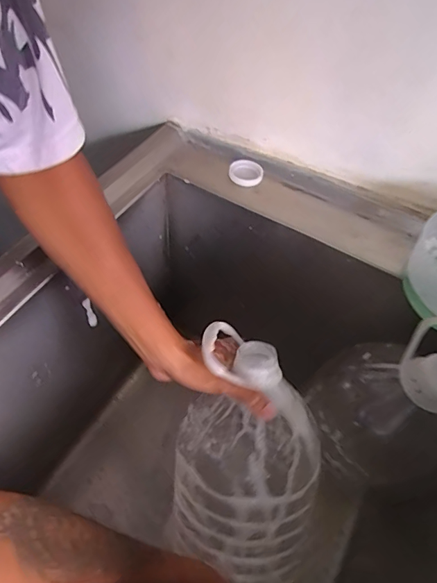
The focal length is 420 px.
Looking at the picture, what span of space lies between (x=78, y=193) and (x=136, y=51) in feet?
0.964

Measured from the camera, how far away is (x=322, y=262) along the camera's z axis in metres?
0.525

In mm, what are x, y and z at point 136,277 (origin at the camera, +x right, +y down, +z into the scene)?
(-81, -13, 415)

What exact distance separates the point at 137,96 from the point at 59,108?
300 millimetres

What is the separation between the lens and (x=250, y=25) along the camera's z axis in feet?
1.581

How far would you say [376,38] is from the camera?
0.428 m

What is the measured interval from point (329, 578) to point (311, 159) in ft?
2.020

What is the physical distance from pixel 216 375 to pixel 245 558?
21.0 centimetres

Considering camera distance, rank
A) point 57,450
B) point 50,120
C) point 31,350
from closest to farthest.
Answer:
point 50,120
point 31,350
point 57,450

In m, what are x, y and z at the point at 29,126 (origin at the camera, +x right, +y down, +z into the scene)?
(-0.152, -0.133, 0.340)

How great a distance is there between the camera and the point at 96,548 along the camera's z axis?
37.2 centimetres

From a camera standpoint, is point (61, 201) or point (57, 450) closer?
point (61, 201)

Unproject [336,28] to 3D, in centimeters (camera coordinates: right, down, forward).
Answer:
(12.5, -27.8, 44.5)

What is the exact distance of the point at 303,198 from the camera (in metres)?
0.563

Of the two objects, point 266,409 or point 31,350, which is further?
point 31,350

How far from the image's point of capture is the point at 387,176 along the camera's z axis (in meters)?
0.531

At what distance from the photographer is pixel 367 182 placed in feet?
1.797

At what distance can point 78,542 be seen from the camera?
1.176 feet

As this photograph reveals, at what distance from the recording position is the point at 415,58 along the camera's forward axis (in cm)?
41.6

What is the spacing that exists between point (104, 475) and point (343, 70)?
26.77 inches

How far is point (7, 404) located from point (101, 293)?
0.219 metres

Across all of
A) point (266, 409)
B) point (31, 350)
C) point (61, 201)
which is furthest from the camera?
point (31, 350)
